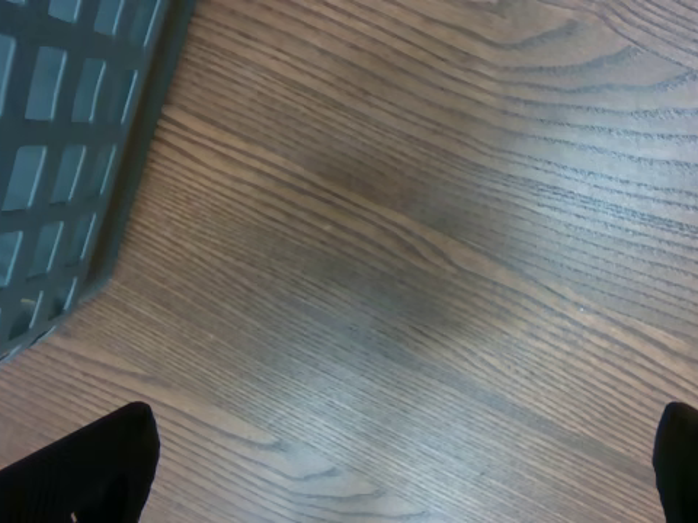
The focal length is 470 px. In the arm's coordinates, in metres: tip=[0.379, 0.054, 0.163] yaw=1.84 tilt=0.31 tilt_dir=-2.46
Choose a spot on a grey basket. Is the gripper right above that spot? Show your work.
Grey basket: at (53, 67)
Spot straight below the gripper: (437, 270)
Error right in the image ≈ -0.132 m
Error up in the image ≈ 0.087 m
Image right, in the arm's axes = (cos(yaw), sin(yaw)) = (cos(1.84), sin(1.84)) = (-0.266, 0.964)
Image up, in the arm's axes = (-sin(yaw), cos(yaw)) = (-0.964, -0.266)
Move = error right × image right + error up × image up = -0.132 × (-0.266, 0.964) + 0.087 × (-0.964, -0.266) = (-0.049, -0.150) m
Target = tip + move = (0.379, 0.054) + (-0.049, -0.150) = (0.330, -0.096) m
Length of the move = √((-0.049)² + (-0.150)²) = 0.158 m
Lined up (within 0.02 m)? 0.158 ≥ 0.02, so no
